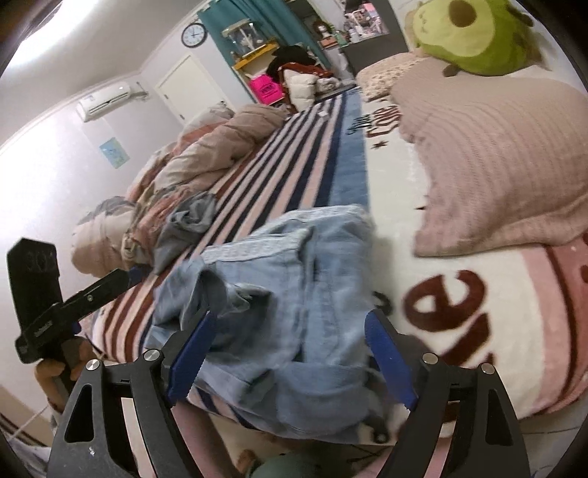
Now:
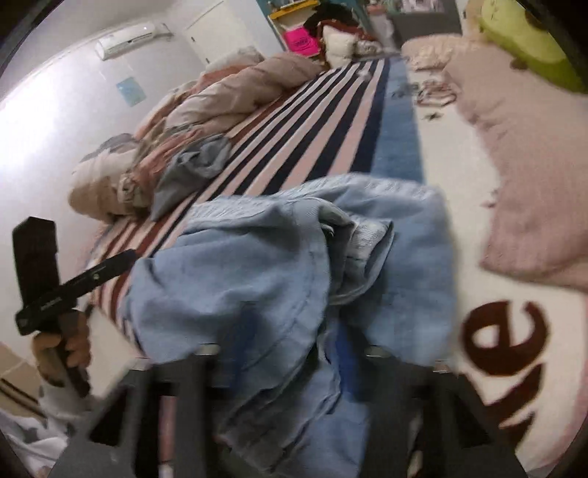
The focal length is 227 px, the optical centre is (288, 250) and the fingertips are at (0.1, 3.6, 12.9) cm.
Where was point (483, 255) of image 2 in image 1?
[416, 247]
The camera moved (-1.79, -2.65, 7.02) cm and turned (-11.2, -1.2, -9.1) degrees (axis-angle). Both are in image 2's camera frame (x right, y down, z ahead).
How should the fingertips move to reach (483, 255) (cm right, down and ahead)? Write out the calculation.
In image 1: (416, 247)
Lens distortion: too large to triangulate
Estimated depth ≈ 13.3 cm
Right of the camera ≈ 15.8 cm
Down from the camera ≈ 0.5 cm
Offset = (right, down, depth) − fingertips = (15.8, 0.5, 13.3) − (0.1, 3.6, 12.9) = (15.7, -3.1, 0.4) cm
Between the fingers? no
